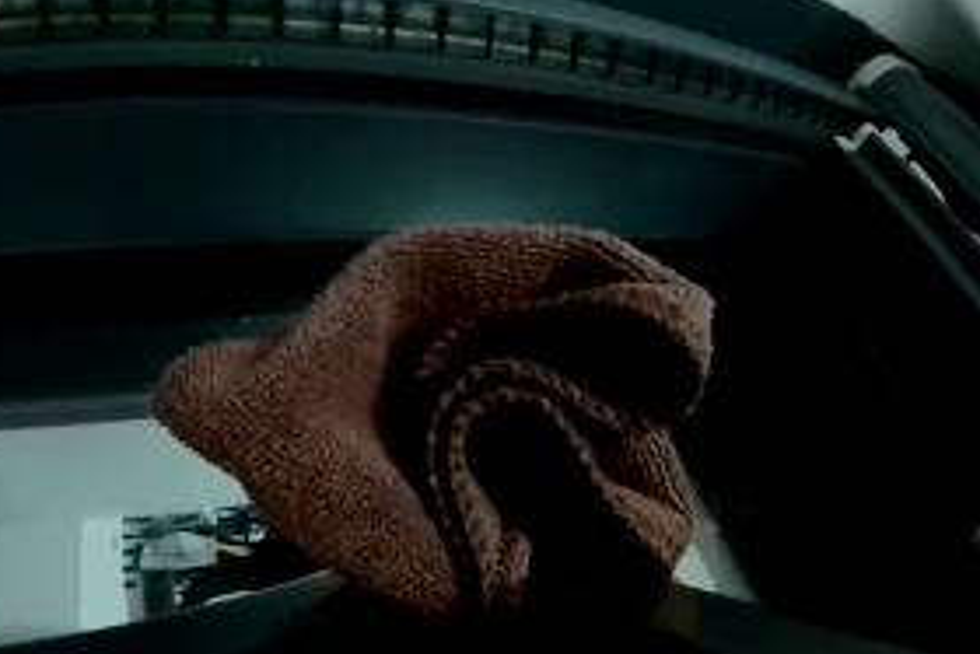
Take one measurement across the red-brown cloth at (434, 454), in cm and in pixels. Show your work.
Actual size ≈ 6.9 cm
Edge pixels: (434, 229), (434, 620)
Apparent size = 620 − 229 = 391 px
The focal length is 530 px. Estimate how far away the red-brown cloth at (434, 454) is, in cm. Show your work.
Distance from the camera = focal length × actual size / apparent size = 530 × 6.9 / 391 = 9.4 cm
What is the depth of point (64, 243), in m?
0.15
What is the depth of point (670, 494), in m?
0.09
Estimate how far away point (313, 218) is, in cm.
17.5
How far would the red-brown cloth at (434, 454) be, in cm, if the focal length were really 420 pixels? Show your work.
Distance from the camera = focal length × actual size / apparent size = 420 × 6.9 / 391 = 7.4 cm
